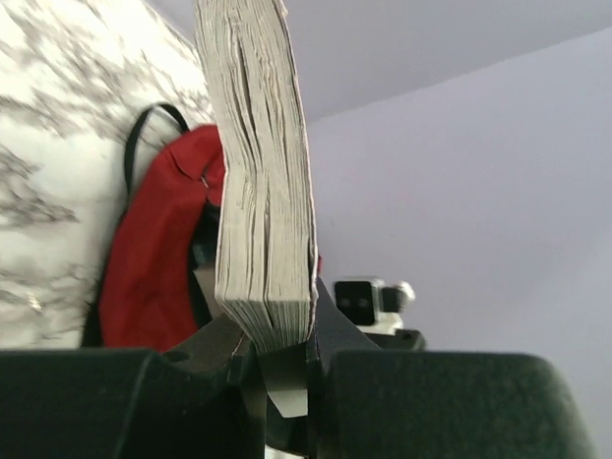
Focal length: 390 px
<question>What is the distance between the camera and point <94, 15>? Answer in a sentence.</question>
<answer>The distance from the camera to point <94, 15> is 43.5 cm.</answer>
<question>What is the direct line distance between point <204, 282> and point <433, 330>? Answer in a sentence.</question>
<answer>In the real scene, point <204, 282> and point <433, 330> are separated by 53.7 cm, point to point.</answer>
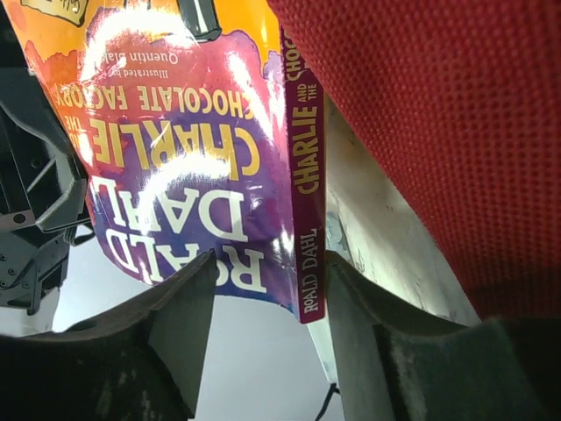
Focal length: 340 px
<question>What is the distance between the camera and point <126, 24>? Answer in a sentence.</question>
<answer>The distance from the camera to point <126, 24> is 11.9 cm.</answer>
<question>What is the direct line distance between point <177, 217> and point <117, 245>? Answer in a sentence.</question>
<answer>In the real scene, point <177, 217> and point <117, 245> are separated by 4.6 cm, point to point.</answer>
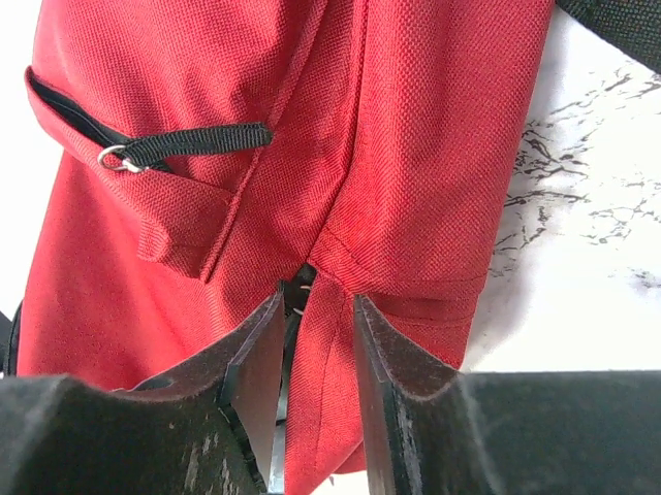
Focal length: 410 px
<question>What is the distance between the camera and point <256, 113>? Answer in a sentence.</question>
<answer>The distance from the camera to point <256, 113> is 14.1 cm.</answer>
<question>What is the direct line distance between point <282, 437> and point <430, 372>? Answer in a sentence.</question>
<answer>In the real scene, point <282, 437> and point <430, 372> are separated by 14.7 cm, point to point.</answer>
